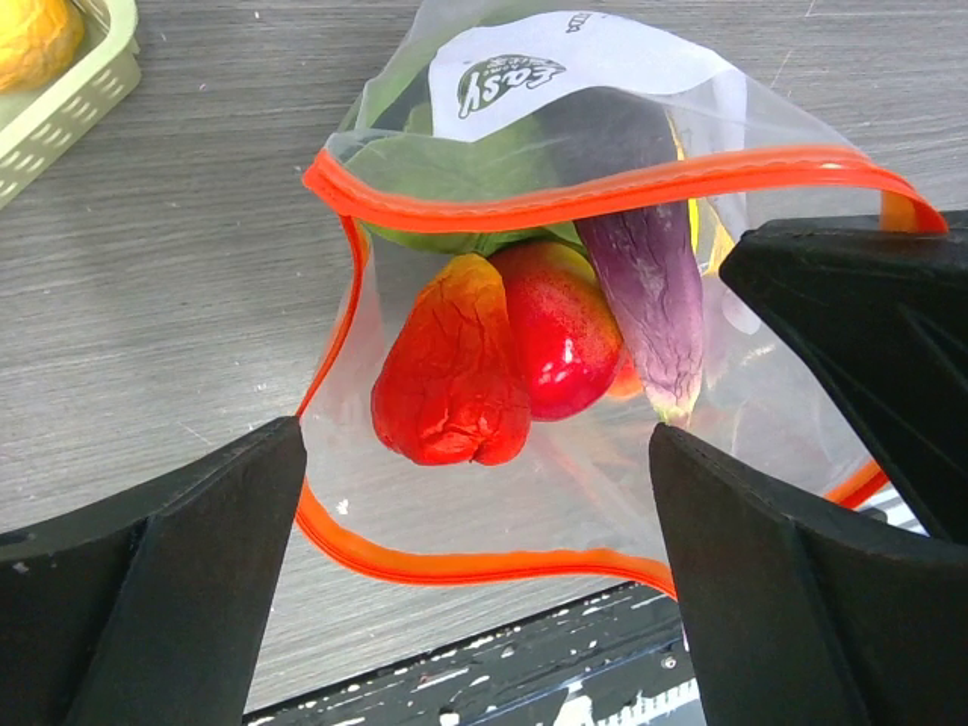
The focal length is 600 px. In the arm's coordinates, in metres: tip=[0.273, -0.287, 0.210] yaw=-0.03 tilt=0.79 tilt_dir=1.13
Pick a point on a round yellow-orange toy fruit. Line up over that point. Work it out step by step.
Round yellow-orange toy fruit: pixel (41, 31)
Where the gripper would land: (419, 392)
Error right in the image ≈ -0.115 m
Error up in the image ≈ 0.123 m
Image right, in the arm's axes = (cos(yaw), sin(yaw)) = (cos(-0.03), sin(-0.03)) = (1.000, -0.030)
Image up, in the arm's axes = (-sin(yaw), cos(yaw)) = (0.030, 1.000)
Move = error right × image right + error up × image up = -0.115 × (1.000, -0.030) + 0.123 × (0.030, 1.000) = (-0.111, 0.126) m
Target = tip + move = (0.273, -0.287) + (-0.111, 0.126) = (0.162, -0.161) m
Distance to move = √((-0.111)² + 0.126²) = 0.168 m
Lined up before moving (within 0.02 m)? 0.168 ≥ 0.02, so no
